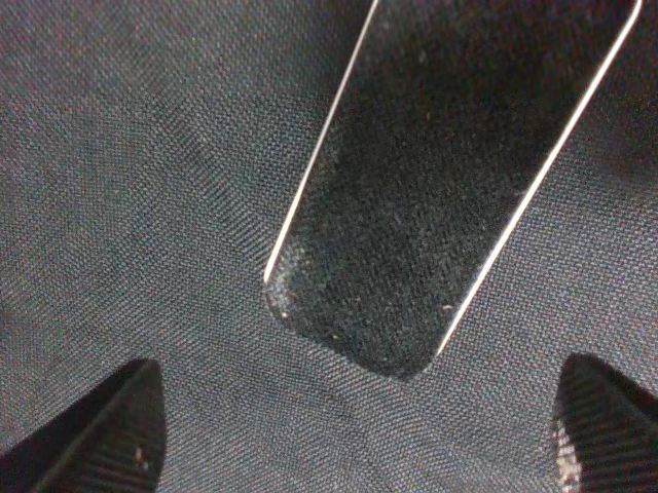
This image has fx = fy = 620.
Identify the one closer to the camera: the surface at (143, 162) or the surface at (329, 61).
1) the surface at (329, 61)
2) the surface at (143, 162)
1)

depth of the surface at (267, 185)
1) 5.1 inches
2) 8.0 inches
2)

Need to know how much deeper the surface at (160, 114) is than the surface at (409, 35).
1) 3.5 inches
2) 2.2 inches
2)

Tell me how far into the scene the surface at (79, 218) sits, measured from the camera.
1) 8.9 inches
2) 16.4 inches
1)

what is distance of the surface at (461, 92) to the camera
1) 1.5 inches
2) 0.7 inches
3) 3.0 inches
4) 5.9 inches
4)

Estimate the distance that separates the surface at (461, 92) and the surface at (409, 35). (Unit: inches)
0.7 inches

